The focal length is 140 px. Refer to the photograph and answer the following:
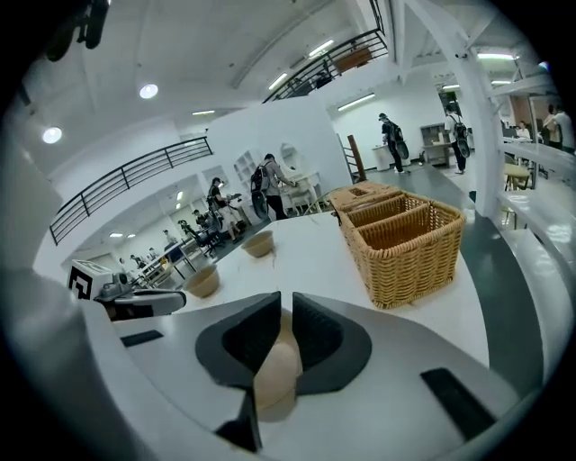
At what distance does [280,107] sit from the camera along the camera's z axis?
2.232m

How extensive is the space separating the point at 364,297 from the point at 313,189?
2.432m

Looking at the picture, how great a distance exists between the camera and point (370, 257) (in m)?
0.116

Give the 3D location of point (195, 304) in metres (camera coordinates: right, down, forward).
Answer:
(-0.254, 0.212, 0.301)

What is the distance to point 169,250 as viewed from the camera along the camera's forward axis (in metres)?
2.237

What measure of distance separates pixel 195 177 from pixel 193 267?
3.280 m

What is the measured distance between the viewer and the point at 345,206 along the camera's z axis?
230 millimetres

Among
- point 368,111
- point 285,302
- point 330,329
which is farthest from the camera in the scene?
point 368,111

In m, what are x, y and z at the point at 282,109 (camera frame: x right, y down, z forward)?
(-0.121, -2.400, 2.239)

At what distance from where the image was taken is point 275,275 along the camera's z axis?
298 mm

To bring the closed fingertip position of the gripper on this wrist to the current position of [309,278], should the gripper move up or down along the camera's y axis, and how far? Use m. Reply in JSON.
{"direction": "down", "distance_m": 0.044}

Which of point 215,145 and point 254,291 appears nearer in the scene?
point 254,291

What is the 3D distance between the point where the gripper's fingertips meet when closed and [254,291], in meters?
0.199

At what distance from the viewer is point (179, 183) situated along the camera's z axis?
145.03 inches

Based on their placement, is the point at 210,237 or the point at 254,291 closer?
the point at 254,291

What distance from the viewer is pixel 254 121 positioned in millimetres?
2679

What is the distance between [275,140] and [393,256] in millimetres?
3254

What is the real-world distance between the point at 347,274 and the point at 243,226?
3909 millimetres

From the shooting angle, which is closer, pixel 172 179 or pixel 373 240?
pixel 373 240

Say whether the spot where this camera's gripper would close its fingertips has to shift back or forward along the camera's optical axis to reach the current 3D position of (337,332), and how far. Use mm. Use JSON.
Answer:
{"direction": "back", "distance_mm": 40}

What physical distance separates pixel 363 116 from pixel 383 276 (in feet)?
17.325

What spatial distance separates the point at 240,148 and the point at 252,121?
2.741ft

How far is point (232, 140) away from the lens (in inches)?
130.79

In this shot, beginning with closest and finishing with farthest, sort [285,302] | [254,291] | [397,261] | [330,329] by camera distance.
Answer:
[330,329] → [397,261] → [285,302] → [254,291]

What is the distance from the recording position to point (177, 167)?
3.445 m

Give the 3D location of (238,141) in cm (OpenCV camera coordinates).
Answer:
(-137.8, -236.5, 325.3)

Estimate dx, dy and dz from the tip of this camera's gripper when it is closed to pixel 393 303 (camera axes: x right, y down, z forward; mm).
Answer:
(134, 39, 19)
